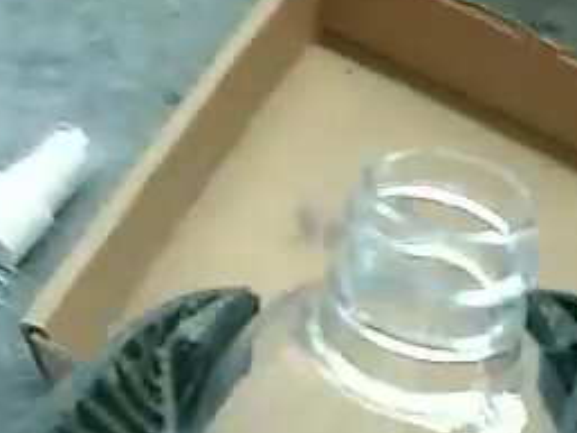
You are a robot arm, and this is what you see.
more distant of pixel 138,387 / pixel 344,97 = pixel 344,97
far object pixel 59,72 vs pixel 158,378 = pixel 59,72
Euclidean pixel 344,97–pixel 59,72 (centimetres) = 9.3
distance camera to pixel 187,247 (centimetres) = 31.1
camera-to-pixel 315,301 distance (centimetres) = 11.7
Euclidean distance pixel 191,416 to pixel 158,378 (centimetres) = 0.6
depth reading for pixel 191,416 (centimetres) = 10.9
